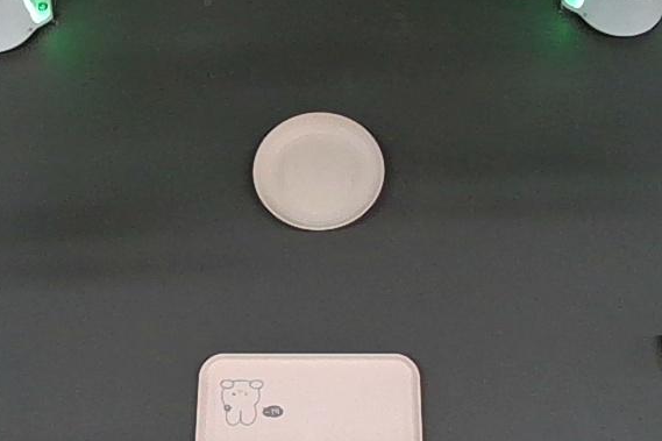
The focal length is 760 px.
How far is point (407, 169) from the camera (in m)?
1.161
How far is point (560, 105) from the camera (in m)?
1.186
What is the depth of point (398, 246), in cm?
112.0
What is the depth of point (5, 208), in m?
1.169
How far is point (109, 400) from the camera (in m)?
1.056
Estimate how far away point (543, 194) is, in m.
1.134
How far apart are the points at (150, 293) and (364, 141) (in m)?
0.397
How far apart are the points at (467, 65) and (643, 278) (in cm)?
42.8
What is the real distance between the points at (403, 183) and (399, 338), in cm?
24.3
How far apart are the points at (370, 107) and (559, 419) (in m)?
0.542
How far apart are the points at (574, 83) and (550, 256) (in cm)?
30.1
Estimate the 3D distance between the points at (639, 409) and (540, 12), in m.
0.654
